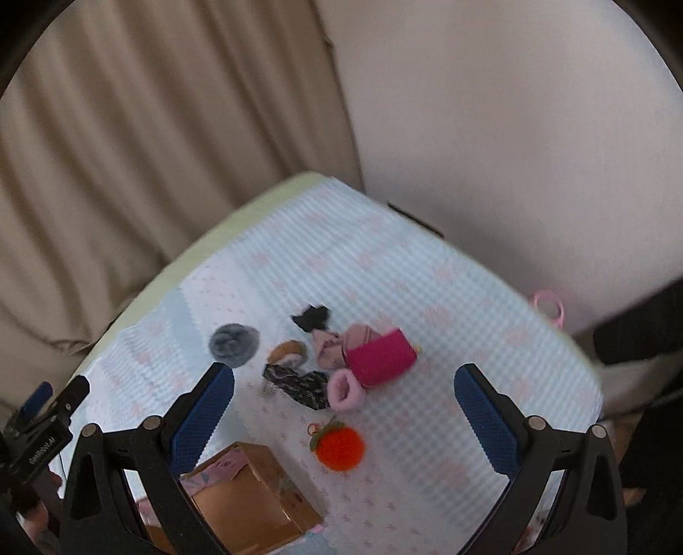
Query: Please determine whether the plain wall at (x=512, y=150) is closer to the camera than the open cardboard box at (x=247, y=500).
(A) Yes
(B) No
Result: (B)
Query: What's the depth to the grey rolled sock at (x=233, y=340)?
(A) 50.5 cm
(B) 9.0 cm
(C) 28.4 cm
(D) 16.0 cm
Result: (A)
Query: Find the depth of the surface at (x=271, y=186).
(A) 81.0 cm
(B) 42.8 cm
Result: (A)
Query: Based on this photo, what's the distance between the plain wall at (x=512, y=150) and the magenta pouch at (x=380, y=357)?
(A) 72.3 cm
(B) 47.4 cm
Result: (B)
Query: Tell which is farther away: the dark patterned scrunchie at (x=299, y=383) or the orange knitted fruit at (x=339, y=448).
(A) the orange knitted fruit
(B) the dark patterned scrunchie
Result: (B)
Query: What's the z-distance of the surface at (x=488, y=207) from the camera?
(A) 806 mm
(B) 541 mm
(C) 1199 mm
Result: (B)
